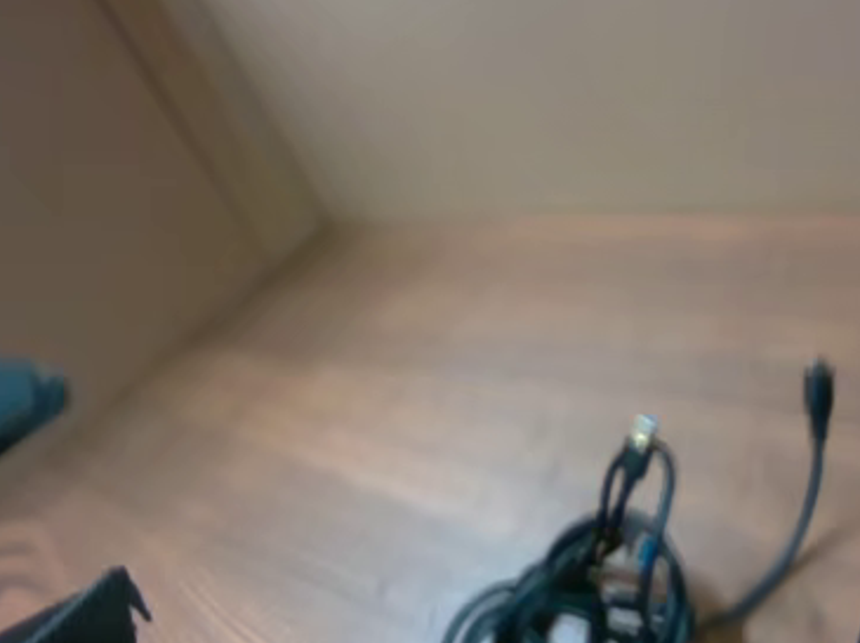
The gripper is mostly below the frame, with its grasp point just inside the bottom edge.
how far forward along the approach axis is the small plug at column 823, row 373 relative to the finger tips
In inches, please. Answer in a sentence. Answer: The forward distance from the fingertips along the gripper's axis to the small plug at column 823, row 373 is 12 inches.
which way to nudge the arm for the small plug at column 823, row 373, left or right
Answer in a sentence. Answer: To reach the small plug at column 823, row 373, the hand has to go right.
